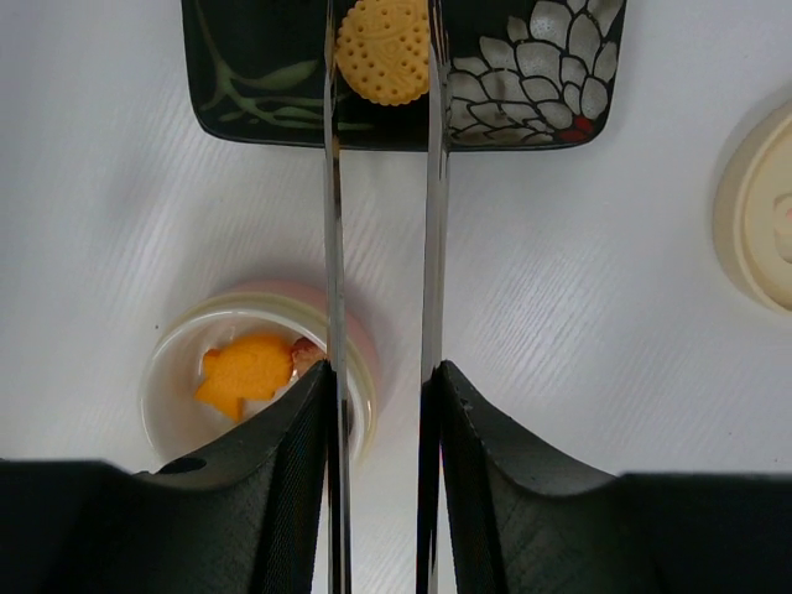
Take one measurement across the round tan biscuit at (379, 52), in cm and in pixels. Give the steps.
Real size ≈ 4.1 cm
Edge pixels: (337, 52), (428, 52)
Apparent size = 428 - 337 = 91 px
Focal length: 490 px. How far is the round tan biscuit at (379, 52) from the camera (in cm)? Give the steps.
Distance from the camera = focal length × real size / apparent size = 490 × 4.1 / 91 = 22.1 cm
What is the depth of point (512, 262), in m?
0.26
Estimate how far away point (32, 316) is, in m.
0.28
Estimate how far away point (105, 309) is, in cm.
27.7
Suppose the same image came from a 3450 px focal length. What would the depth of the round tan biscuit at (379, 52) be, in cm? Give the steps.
Distance from the camera = focal length × real size / apparent size = 3450 × 4.1 / 91 = 155.4 cm
